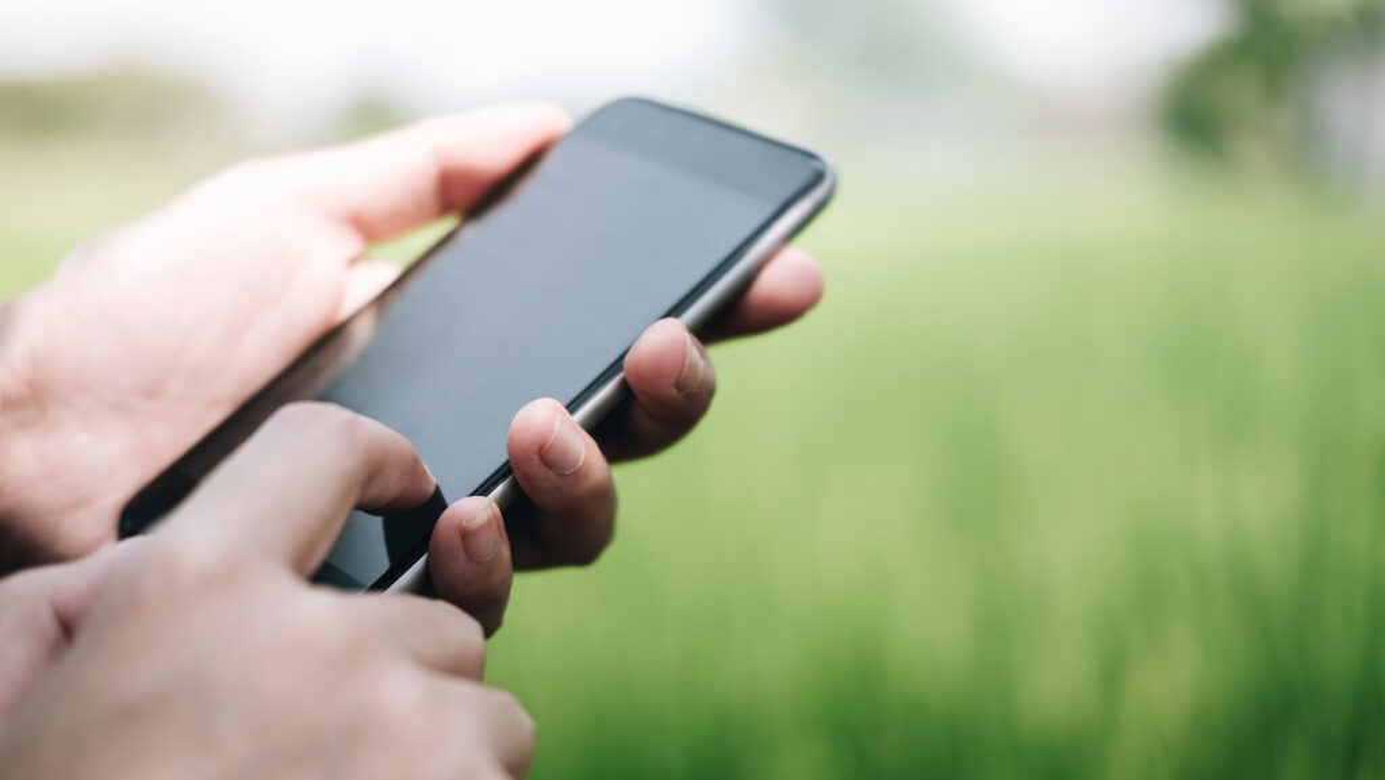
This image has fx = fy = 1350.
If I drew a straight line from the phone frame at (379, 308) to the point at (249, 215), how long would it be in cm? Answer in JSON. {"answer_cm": 4.5}
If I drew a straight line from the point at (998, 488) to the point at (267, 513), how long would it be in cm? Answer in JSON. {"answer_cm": 23.1}
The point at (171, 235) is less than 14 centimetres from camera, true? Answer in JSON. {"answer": false}
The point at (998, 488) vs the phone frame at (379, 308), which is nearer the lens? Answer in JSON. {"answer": "phone frame at (379, 308)"}
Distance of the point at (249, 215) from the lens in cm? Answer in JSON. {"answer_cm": 28.8}
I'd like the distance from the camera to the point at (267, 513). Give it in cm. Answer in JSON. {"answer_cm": 16.2}
